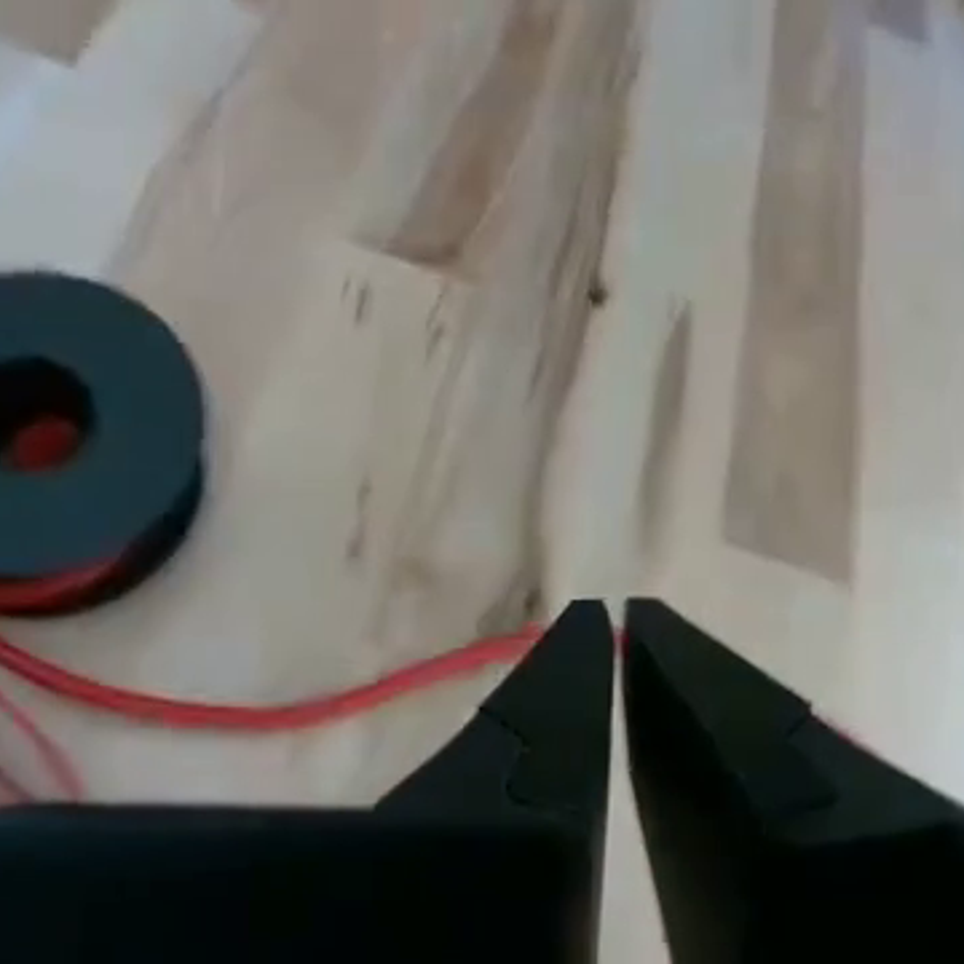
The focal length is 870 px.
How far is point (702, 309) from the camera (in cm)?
28.2
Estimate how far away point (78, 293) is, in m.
0.18
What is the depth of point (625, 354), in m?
0.27
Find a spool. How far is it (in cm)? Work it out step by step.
Location: (14, 403)
Opposite edges: (13, 274), (13, 614)
Apparent span = 614 − 274 = 340 px
Real span ≈ 7.1 cm
Depth = focal length × real span / apparent span = 870 × 7.1 / 340 = 18.2 cm
